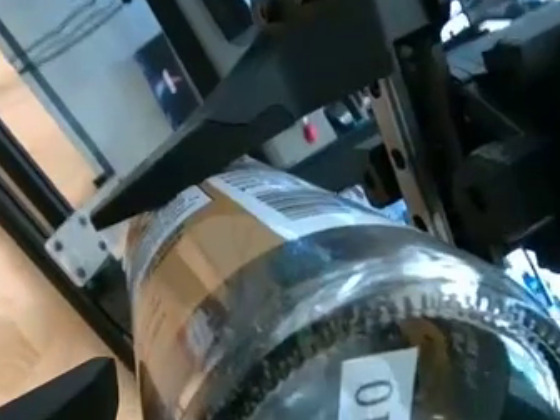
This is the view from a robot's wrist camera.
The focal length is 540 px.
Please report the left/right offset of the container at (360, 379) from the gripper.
right: 5mm

